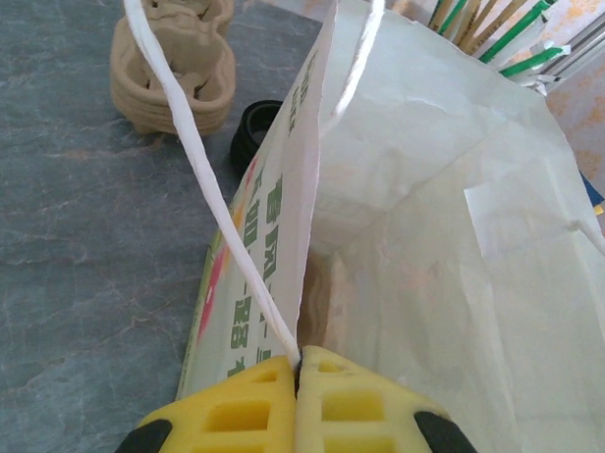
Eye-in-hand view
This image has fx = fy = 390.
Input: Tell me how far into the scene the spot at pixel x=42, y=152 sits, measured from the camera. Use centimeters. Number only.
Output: 33.7
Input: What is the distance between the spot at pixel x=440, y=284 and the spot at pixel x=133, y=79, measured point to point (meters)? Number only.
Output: 0.299
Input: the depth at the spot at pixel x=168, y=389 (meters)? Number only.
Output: 0.301
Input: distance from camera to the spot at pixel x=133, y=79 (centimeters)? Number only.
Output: 33.2
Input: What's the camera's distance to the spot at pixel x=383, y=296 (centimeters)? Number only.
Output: 28.8
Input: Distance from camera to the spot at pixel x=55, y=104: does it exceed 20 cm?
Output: yes
